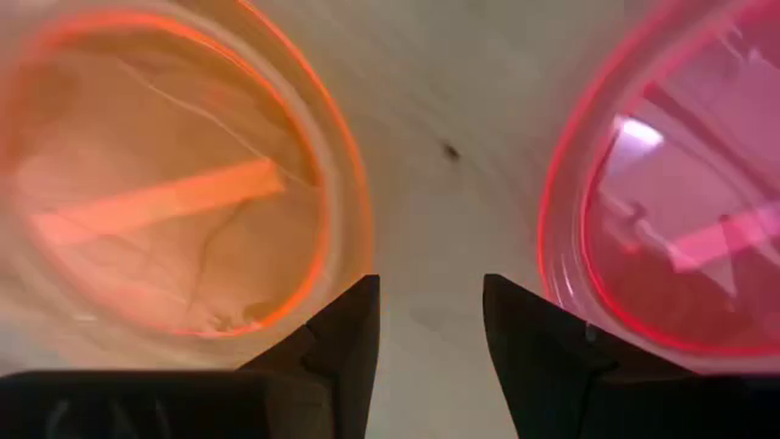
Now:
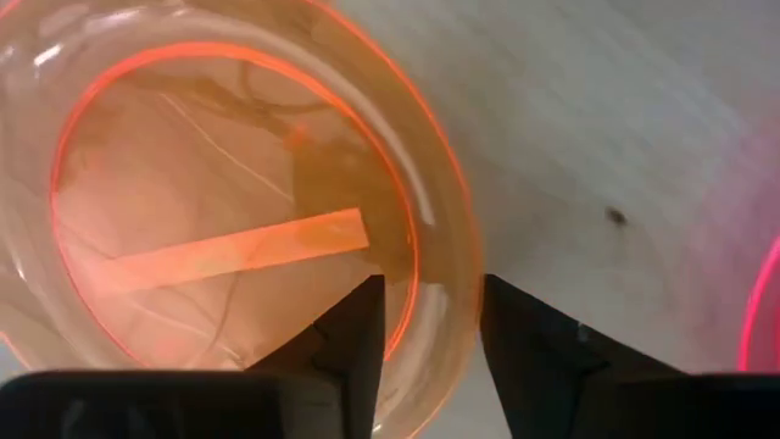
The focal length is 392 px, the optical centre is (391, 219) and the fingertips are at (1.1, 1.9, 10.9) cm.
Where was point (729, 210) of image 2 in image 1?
[531, 143]
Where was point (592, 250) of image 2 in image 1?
[438, 183]
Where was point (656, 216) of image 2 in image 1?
[480, 150]
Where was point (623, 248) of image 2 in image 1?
[459, 178]
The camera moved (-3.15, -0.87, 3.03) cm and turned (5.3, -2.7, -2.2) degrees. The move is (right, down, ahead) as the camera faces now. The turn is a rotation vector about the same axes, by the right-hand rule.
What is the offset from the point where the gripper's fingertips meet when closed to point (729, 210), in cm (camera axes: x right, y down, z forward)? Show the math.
Match in image 1: (531, 143)
Lens distortion: small
With the camera's turn undone = (531, 143) rotated by (-5.3, 2.7, 2.2) degrees = (552, 185)
Shift in x = 552 − 729 = -177 px
Pixels from centre = 552 − 391 = 161 px
Depth = (focal length × move right − pixels from centre × move ahead) ÷ shift = (392 × (-3.15) − 161 × 3.03) ÷ (-177) = (-1234.8 − 487.83) ÷ (-177) = -1722.63 ÷ (-177) = 9.7 cm
Right of the camera = (x − centre x) × depth ÷ focal length = (729 − 391) × 9.7 ÷ 392 = 8.4 cm
Down from the camera = (y − centre y) × depth ÷ focal length = (210 − 219) × 9.7 ÷ 392 = -0.2 cm
From the fingertips = (right, down, depth) − fingertips = (8.4, -0.2, 9.7) − (1.1, 1.9, 10.9) = (7.3, -2.1, -1.2) cm
Between the fingers? no
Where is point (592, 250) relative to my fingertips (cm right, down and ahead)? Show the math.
Match in image 1: (438, 183)
Lens distortion: small
With the camera's turn undone = (438, 183) rotated by (-5.3, 2.7, 2.2) degrees = (457, 221)
Shift in x = 457 − 592 = -135 px
Pixels from centre = 457 − 391 = 66 px
Depth = (focal length × move right − pixels from centre × move ahead) ÷ shift = (392 × (-3.15) − 66 × 3.03) ÷ (-135) = (-1234.8 − 199.98) ÷ (-135) = -1434.78 ÷ (-135) = 10.6 cm
Right of the camera = (x − centre x) × depth ÷ focal length = (592 − 391) × 10.6 ÷ 392 = 5.4 cm
Down from the camera = (y − centre y) × depth ÷ focal length = (250 − 219) × 10.6 ÷ 392 = 0.8 cm
From the fingertips = (right, down, depth) − fingertips = (5.4, 0.8, 10.6) − (1.1, 1.9, 10.9) = (4.3, -1.1, -0.3) cm
Between the fingers? maybe
